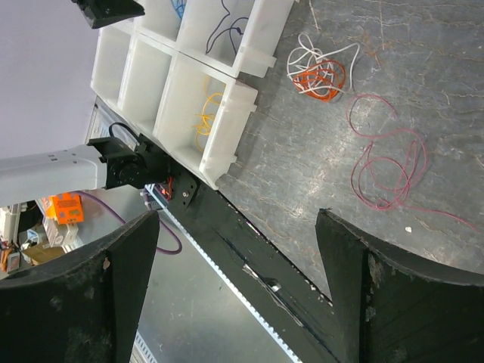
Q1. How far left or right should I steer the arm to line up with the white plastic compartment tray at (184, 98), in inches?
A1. 3.4 in to the left.

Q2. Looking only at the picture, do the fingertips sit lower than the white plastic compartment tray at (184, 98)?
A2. Yes.

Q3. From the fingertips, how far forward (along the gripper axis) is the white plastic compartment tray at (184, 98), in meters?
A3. About 0.333 m.

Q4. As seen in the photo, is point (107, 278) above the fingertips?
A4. No.

